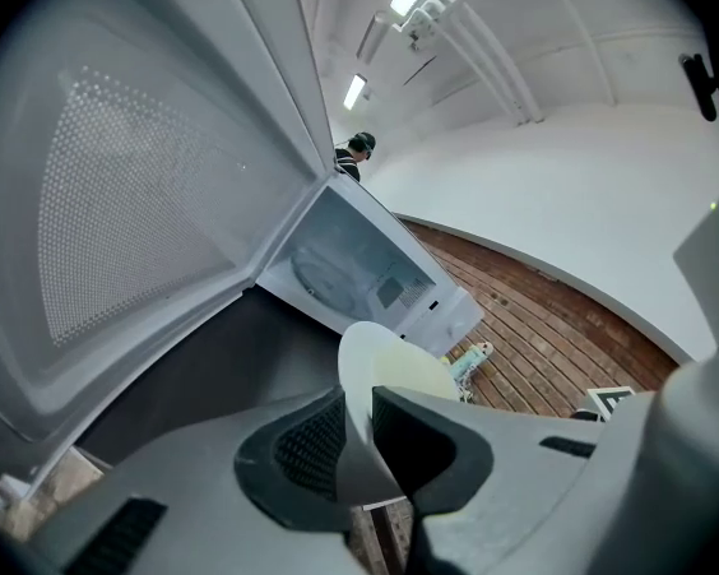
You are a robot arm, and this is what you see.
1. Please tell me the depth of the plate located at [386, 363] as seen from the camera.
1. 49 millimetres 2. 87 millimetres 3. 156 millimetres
3
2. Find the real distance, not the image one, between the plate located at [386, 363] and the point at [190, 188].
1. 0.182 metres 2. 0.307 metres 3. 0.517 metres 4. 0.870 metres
1
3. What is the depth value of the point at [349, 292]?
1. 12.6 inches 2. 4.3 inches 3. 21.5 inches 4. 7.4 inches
3
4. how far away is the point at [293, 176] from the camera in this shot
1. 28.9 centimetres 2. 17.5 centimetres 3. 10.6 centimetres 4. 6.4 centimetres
2
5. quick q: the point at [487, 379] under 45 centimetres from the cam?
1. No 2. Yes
1
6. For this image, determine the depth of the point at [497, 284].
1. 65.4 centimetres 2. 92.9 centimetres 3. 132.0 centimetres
2
